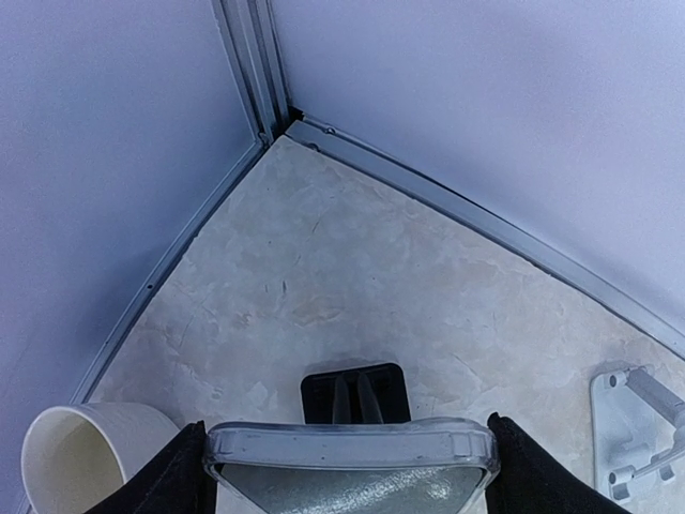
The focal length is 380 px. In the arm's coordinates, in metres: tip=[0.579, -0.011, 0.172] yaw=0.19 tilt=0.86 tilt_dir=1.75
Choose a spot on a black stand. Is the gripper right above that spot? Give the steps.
Black stand: pixel (360, 395)
Where the gripper would land: (348, 444)
Gap right in the picture ≈ 0.008 m
Gap up in the picture ≈ 0.018 m
Picture right, in the arm's axes = (cos(yaw), sin(yaw)) = (cos(0.19), sin(0.19)) = (0.982, 0.189)
Picture up, in the arm's axes = (-sin(yaw), cos(yaw)) = (-0.189, 0.982)
Move = gap right × picture right + gap up × picture up = 0.008 × (0.982, 0.189) + 0.018 × (-0.189, 0.982) = (0.004, 0.019) m
Goal = tip + move = (0.579, -0.011) + (0.004, 0.019) = (0.583, 0.008) m
Length of the move = √(0.004² + 0.019²) = 0.019 m
Lined up (within 0.02 m)? 0.019 < 0.02, so yes
